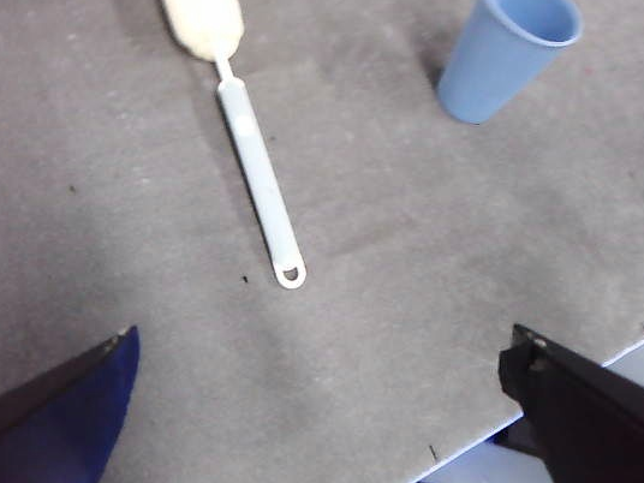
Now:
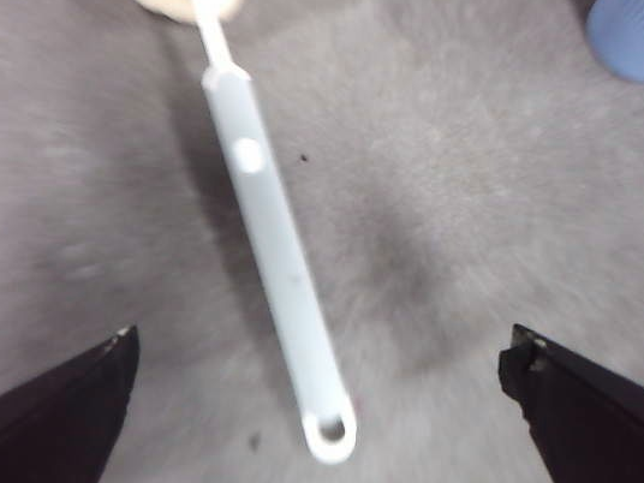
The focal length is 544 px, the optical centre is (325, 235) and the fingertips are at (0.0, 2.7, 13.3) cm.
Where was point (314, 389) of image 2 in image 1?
[281, 252]
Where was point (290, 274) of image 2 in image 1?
[269, 188]
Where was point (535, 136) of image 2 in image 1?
[407, 143]
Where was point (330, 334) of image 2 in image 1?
[291, 225]
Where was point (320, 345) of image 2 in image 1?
[285, 229]
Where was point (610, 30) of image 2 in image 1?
[448, 90]
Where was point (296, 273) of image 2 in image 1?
[272, 188]
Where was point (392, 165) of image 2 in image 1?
[325, 148]
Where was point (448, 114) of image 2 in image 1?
[357, 126]
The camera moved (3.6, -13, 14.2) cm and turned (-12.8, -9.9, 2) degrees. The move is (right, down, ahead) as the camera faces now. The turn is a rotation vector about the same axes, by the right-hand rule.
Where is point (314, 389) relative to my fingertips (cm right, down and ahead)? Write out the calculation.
Same point in image 1: (281, 252)
Lens distortion: small
Corrected for the turn = (281, 252) rotated by (12.8, 9.9, -2) degrees = (374, 129)
Disparity in y = 129 - 389 = -260 px
Pixels from centre = 129 - 235 = -106 px
Depth = (focal length × move down - pixels from centre × move ahead) / disparity = (544 × (-13) - (-106) × 14.2) / (-260) = (-7072 - (-1505.2)) / (-260) = -5566.8 / (-260) = 21.4 cm
Right of the camera = (x - centre x) × depth / focal length = (314 - 325) × 21.4 / 544 = -0.4 cm
Down from the camera = (y - centre y) × depth / focal length = (389 - 235) × 21.4 / 544 = 6.1 cm
From the fingertips = (right, down, depth) - fingertips = (-0.4, 6.1, 21.4) - (0.0, 2.7, 13.3) = (-0.4, 3.4, 8.1) cm
Between the fingers? no
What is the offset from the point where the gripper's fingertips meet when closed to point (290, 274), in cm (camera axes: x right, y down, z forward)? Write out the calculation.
Same point in image 1: (269, 188)
Lens distortion: small
Corrected for the turn = (269, 188) rotated by (12.8, 9.9, -2) degrees = (359, 62)
Disparity in y = 62 - 274 = -212 px
Pixels from centre = 62 - 235 = -173 px
Depth = (focal length × move down - pixels from centre × move ahead) / disparity = (544 × (-13) - (-173) × 14.2) / (-212) = (-7072 - (-2456.6)) / (-212) = -4615.4 / (-212) = 21.8 cm
Right of the camera = (x - centre x) × depth / focal length = (290 - 325) × 21.8 / 544 = -1.4 cm
Down from the camera = (y - centre y) × depth / focal length = (274 - 235) × 21.8 / 544 = 1.6 cm
From the fingertips = (right, down, depth) - fingertips = (-1.4, 1.6, 21.8) - (0.0, 2.7, 13.3) = (-1.4, -1.1, 8.5) cm
Between the fingers? no
